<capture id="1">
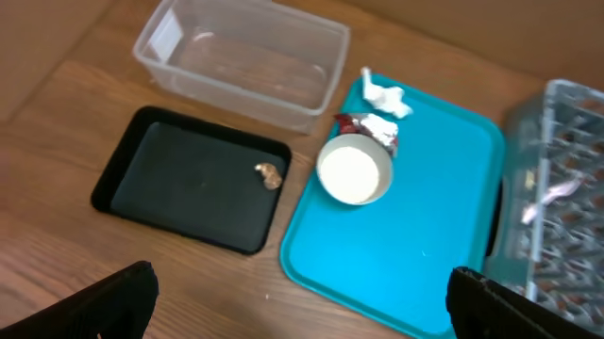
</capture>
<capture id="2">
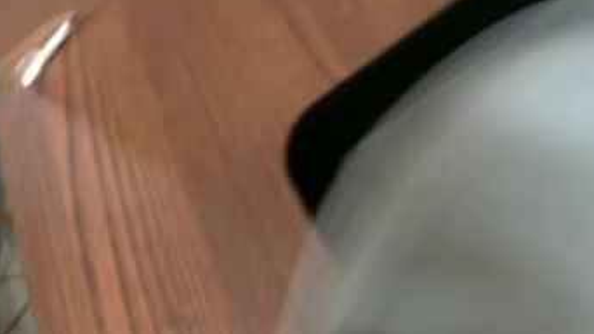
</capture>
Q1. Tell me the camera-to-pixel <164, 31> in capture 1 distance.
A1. Looks like 52.5 cm.

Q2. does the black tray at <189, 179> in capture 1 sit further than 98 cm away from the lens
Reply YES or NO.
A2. NO

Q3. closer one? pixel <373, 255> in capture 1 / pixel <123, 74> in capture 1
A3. It looks like pixel <373, 255> in capture 1 is nearer.

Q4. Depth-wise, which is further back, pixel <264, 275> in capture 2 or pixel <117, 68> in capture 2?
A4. Pixel <117, 68> in capture 2 is the farther one.

